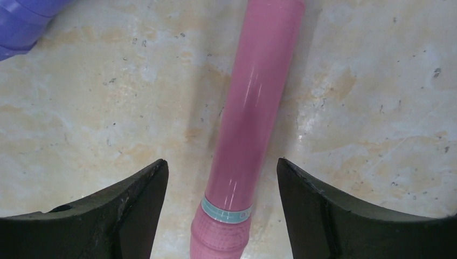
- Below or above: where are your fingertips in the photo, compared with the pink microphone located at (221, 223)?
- Above.
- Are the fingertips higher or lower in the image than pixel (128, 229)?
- Higher.
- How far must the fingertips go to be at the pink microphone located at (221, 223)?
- 42 millimeters.
